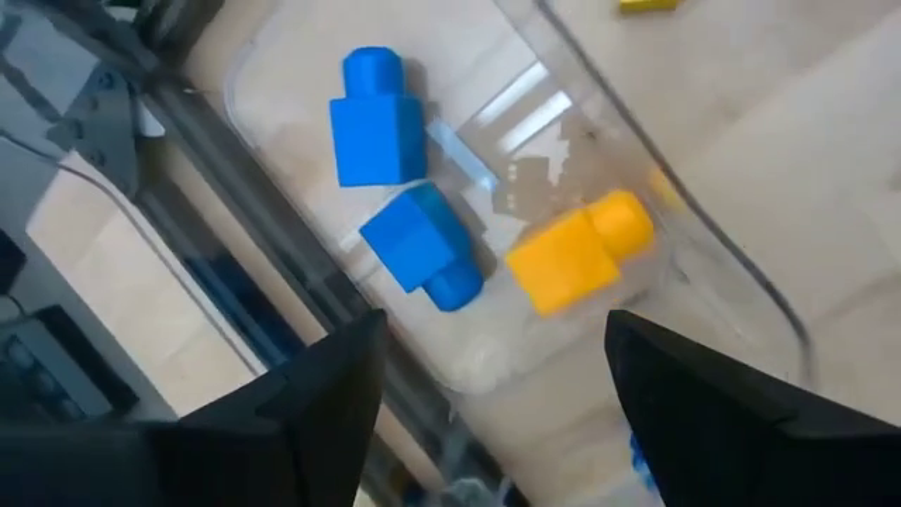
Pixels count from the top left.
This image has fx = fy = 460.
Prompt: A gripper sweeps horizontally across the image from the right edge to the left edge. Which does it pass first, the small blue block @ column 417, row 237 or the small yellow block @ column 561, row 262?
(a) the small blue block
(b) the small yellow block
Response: (b)

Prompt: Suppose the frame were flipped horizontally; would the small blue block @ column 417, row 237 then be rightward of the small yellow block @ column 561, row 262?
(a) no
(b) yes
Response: (b)

